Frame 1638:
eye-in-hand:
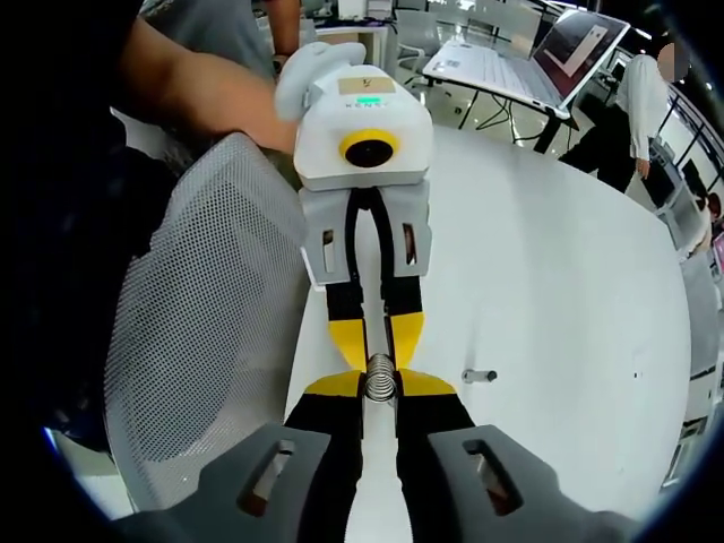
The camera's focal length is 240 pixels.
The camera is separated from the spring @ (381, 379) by 11 centimetres.
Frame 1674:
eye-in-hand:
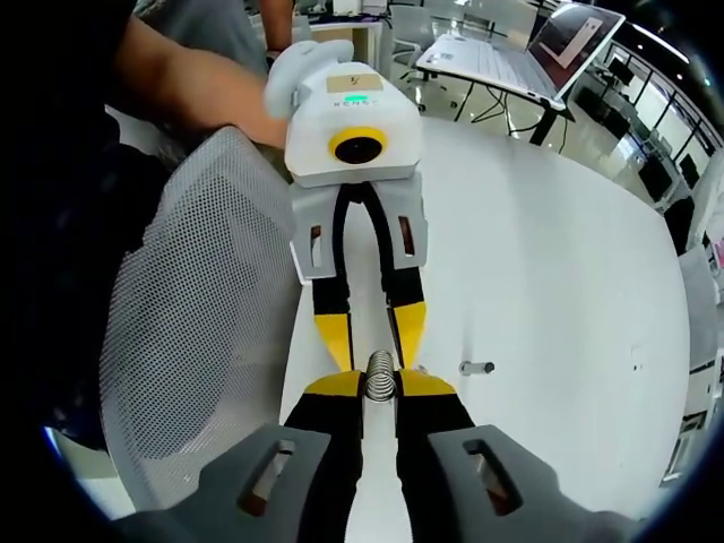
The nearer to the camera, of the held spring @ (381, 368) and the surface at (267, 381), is the held spring @ (381, 368).
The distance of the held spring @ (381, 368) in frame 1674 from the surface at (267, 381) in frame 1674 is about 23 centimetres.
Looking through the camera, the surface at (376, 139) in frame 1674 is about 9 centimetres away.
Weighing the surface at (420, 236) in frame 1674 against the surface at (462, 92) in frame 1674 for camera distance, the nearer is the surface at (420, 236) in frame 1674.
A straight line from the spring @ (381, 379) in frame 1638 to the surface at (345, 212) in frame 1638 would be 10 centimetres long.
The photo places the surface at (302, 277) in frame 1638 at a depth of 31 centimetres.
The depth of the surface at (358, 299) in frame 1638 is 15 centimetres.
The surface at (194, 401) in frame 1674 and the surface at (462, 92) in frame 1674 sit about 284 centimetres from each other.
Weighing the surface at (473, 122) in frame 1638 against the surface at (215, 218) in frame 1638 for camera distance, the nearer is the surface at (215, 218) in frame 1638.
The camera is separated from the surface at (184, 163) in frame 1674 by 15 centimetres.
